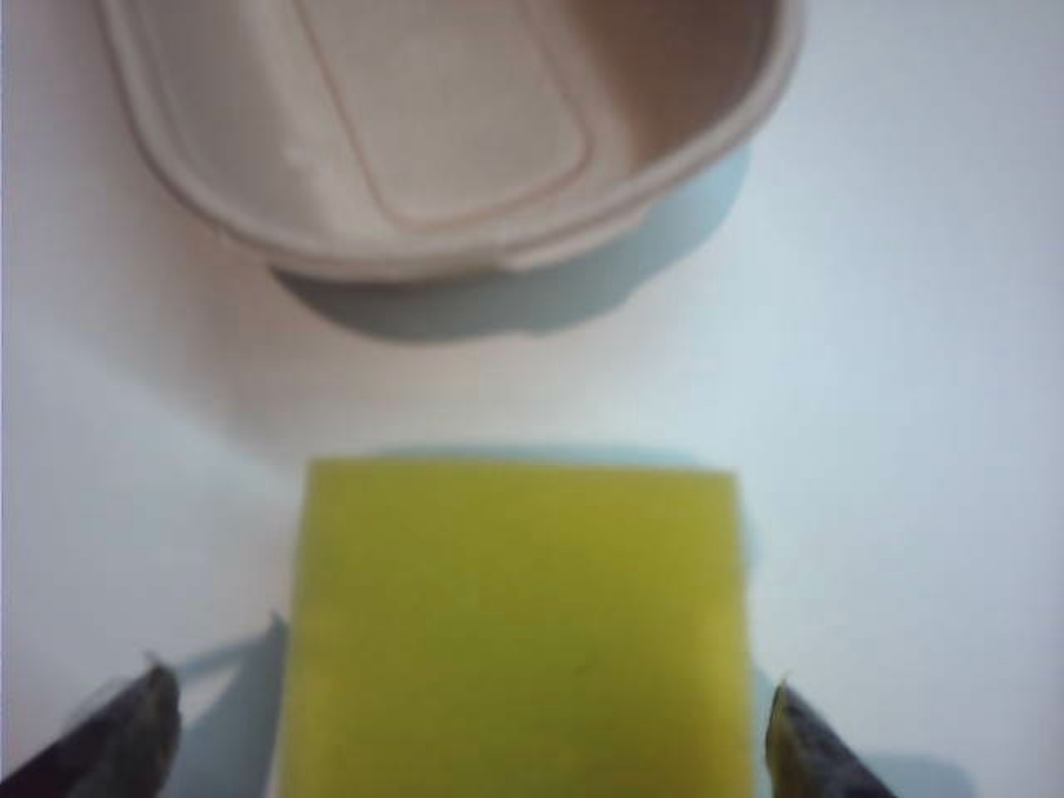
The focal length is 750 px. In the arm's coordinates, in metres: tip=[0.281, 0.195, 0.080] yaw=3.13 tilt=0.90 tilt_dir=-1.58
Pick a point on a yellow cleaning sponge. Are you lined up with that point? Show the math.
Yellow cleaning sponge: pixel (516, 630)
Where the gripper would land, going straight down: (483, 687)
Offset right in the image ~ 0.005 m
Offset up in the image ~ 0.008 m
Image right, in the arm's axes = (cos(yaw), sin(yaw)) = (cos(3.13), sin(3.13)) = (-1.000, 0.012)
Image up, in the arm's axes = (-sin(yaw), cos(yaw)) = (-0.012, -1.000)
Move = offset right * image right + offset up * image up = 0.005 * (-1.000, 0.012) + 0.008 * (-0.012, -1.000) = (-0.005, -0.008) m
New position = tip + move = (0.281, 0.195) + (-0.005, -0.008) = (0.276, 0.187) m
Distance to move = sqrt((-0.005)**2 + (-0.008)**2) = 0.009 m
Lined up (within 0.02 m)? 0.009 < 0.02, so yes
